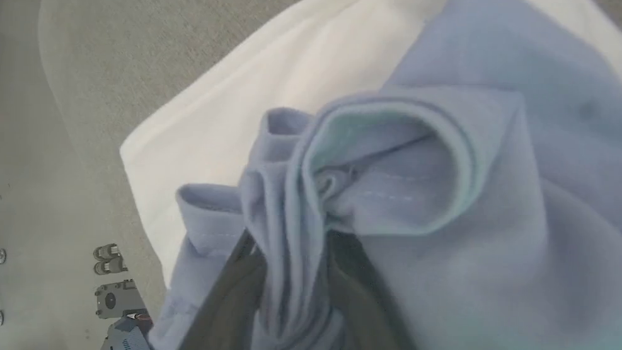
Q: Where along the depth axis is pixel (8, 246), counting from the camera?
A: Pixel (8, 246) appears at a camera distance of 102.1 cm.
Q: Not the pixel distance, the real one: how far is pixel (92, 89) from pixel (51, 50)?
A: A straight line from pixel (92, 89) to pixel (51, 50) would be 11.2 cm long.
Q: Give me the range from the camera to pixel (167, 6).
A: Seen from the camera, pixel (167, 6) lies at a depth of 19.9 cm.
Q: How far into the scene is pixel (147, 24), counting from the camera?
A: The camera sees pixel (147, 24) at a depth of 20.7 cm.
Q: What's the range from the camera to pixel (129, 81)?
A: The camera sees pixel (129, 81) at a depth of 21.0 cm.
Q: What depth does the camera see pixel (51, 50) at?
A: The camera is separated from pixel (51, 50) by 28.4 cm.
